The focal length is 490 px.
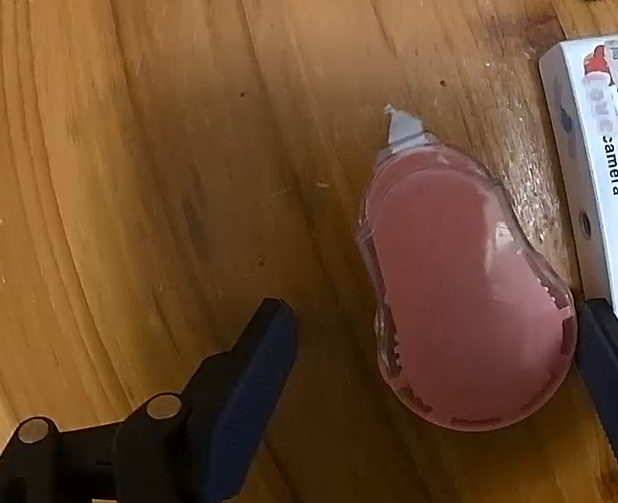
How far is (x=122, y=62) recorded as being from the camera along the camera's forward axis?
131 millimetres

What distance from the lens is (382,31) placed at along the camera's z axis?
0.12 metres

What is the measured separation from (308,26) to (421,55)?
0.103ft

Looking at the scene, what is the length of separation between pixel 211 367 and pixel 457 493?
0.282 ft

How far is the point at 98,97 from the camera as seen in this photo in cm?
13.3

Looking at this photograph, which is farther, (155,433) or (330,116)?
(330,116)

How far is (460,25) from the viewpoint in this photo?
4.45 inches

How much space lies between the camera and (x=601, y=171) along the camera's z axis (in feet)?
0.30

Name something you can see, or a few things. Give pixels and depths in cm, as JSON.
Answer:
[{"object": "round wooden table", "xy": [151, 45], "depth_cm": 12.8}, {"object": "pink tape dispenser", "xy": [470, 285], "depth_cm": 10.2}]

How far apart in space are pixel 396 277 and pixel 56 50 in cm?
12.7

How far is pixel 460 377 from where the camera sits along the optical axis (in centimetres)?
10.5

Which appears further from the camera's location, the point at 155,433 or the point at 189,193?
the point at 189,193

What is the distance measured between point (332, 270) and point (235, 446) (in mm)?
56

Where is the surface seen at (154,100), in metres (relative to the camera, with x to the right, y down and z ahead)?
(-0.046, -0.040, 0.130)

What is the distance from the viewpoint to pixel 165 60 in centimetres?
12.8

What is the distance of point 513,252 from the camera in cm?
9.9

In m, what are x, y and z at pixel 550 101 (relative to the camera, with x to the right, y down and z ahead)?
(0.059, -0.037, 0.106)
